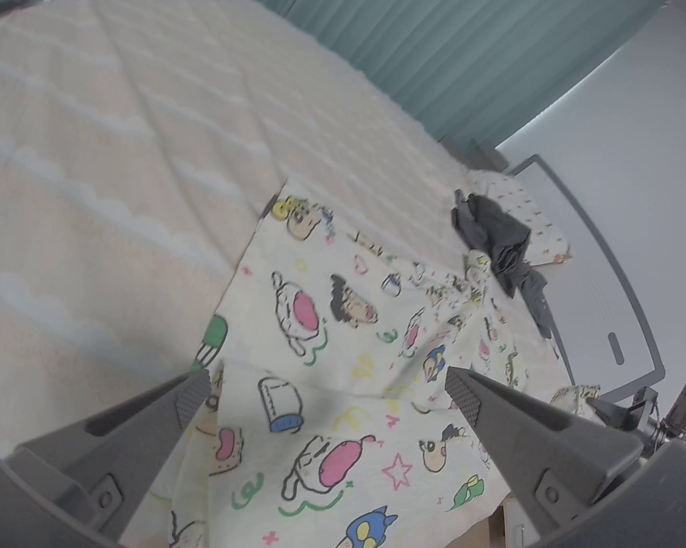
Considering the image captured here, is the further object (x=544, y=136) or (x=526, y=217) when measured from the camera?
(x=544, y=136)

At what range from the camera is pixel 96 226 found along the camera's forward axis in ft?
0.354

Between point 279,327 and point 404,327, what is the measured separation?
13.1cm

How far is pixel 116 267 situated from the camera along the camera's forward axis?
11.0cm

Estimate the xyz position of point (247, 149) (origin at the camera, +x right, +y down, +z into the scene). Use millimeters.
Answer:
(-98, -128, 227)

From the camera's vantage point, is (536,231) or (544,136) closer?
(536,231)

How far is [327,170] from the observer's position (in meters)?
0.312

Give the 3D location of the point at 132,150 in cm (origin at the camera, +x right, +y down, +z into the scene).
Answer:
(-16.0, -9.1, 13.8)

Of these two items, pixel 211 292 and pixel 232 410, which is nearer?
pixel 232 410

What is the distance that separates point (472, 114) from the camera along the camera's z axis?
4.599 ft

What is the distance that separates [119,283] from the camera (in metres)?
0.109

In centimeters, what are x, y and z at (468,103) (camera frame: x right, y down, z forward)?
(84.9, -109.5, 132.9)

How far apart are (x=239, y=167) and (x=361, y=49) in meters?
1.380

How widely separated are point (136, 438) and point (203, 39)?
0.524 m

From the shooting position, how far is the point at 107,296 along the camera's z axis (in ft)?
0.334

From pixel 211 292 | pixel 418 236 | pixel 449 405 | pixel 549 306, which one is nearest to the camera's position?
pixel 211 292

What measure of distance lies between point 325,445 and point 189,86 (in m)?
0.367

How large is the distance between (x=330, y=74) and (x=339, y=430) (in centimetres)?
80.7

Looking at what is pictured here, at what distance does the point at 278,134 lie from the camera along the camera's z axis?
0.277m

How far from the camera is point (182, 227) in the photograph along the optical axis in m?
0.147

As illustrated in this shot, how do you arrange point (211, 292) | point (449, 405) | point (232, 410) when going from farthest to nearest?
point (449, 405) → point (211, 292) → point (232, 410)

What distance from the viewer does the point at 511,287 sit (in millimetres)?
632

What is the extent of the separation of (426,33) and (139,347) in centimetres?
166.8
